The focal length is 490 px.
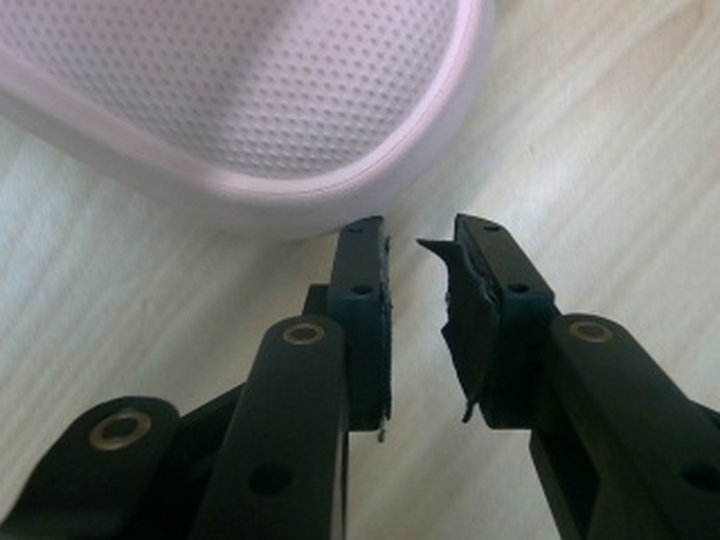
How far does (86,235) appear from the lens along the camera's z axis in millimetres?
128

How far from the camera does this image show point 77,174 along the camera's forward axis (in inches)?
4.99

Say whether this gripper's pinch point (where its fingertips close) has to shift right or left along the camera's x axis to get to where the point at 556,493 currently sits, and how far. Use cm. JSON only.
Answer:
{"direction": "right", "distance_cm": 2.0}

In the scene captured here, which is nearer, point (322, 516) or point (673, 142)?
point (322, 516)

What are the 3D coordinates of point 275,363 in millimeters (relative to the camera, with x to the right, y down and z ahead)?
(-12, 13, 70)

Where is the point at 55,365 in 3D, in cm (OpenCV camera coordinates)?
(-7.8, 2.5, 12.9)

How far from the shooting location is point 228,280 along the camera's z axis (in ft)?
0.428

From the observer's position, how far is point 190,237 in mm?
129

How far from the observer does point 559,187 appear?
0.135m

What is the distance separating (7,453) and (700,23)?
8.76 inches

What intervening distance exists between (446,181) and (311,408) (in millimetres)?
87

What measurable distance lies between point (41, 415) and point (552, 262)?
14.2cm

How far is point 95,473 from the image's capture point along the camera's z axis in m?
0.055

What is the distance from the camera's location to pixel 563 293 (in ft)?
0.447

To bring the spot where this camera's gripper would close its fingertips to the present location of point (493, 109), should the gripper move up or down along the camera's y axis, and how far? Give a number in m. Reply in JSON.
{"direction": "up", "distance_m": 0.040}

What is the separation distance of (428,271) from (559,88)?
63mm

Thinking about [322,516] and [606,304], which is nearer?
[322,516]

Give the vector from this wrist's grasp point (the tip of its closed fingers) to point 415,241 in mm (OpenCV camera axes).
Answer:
(4, -3, 26)

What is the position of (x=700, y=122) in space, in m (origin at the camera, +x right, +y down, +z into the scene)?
(0.100, -0.043, 0.136)

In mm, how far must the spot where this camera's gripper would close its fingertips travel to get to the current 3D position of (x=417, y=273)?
27

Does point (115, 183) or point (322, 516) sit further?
point (115, 183)

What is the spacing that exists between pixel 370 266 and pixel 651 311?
98 mm

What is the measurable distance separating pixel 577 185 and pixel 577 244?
0.65 inches

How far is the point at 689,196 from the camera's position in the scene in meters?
0.137

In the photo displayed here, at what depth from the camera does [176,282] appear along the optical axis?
0.130 meters
